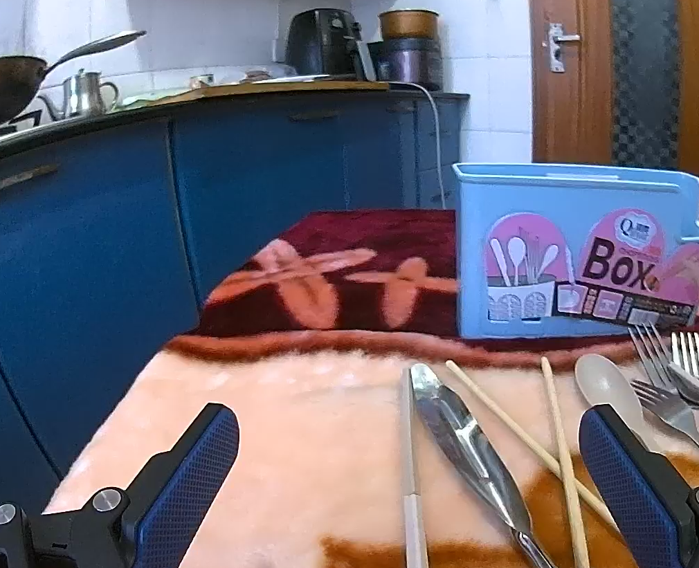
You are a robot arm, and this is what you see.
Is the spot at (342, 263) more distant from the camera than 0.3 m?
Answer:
yep
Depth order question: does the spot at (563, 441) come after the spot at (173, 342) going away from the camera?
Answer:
nope
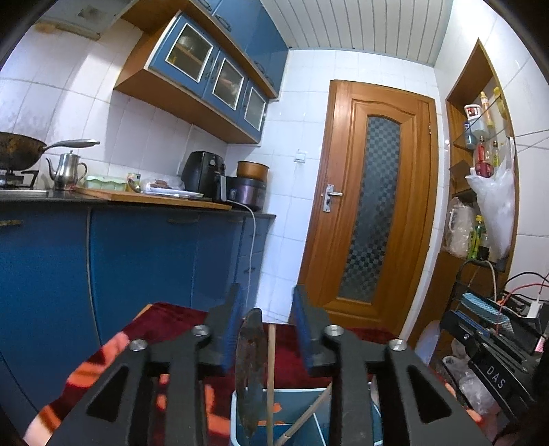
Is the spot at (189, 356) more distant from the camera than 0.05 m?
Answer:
yep
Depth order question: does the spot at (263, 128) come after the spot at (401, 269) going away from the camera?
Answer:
yep
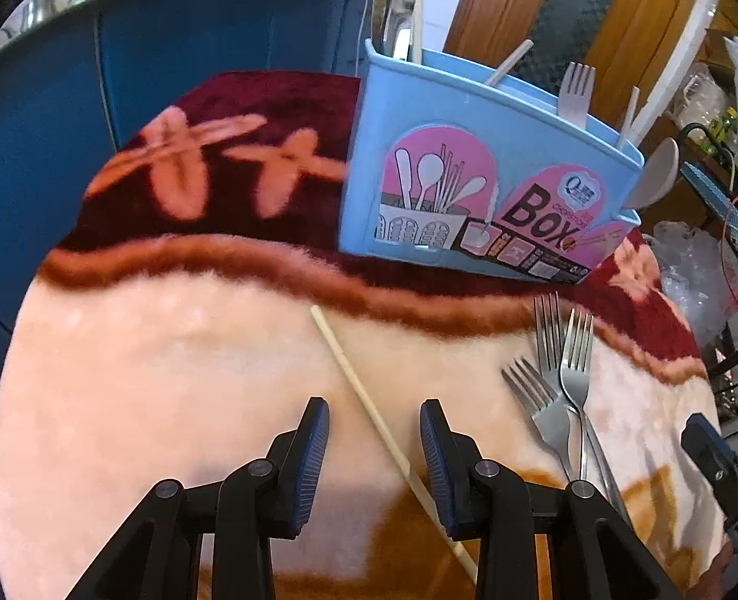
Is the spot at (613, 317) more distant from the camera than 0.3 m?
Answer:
nope
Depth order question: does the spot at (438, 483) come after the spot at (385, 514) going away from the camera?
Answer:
nope
